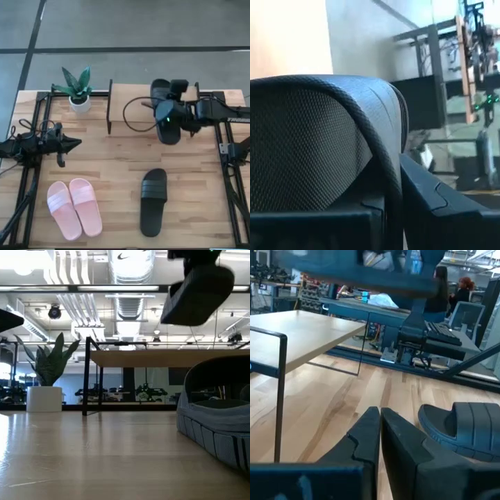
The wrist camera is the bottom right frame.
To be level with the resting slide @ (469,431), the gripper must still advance 23 cm.
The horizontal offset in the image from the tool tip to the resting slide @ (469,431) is 18 cm right.
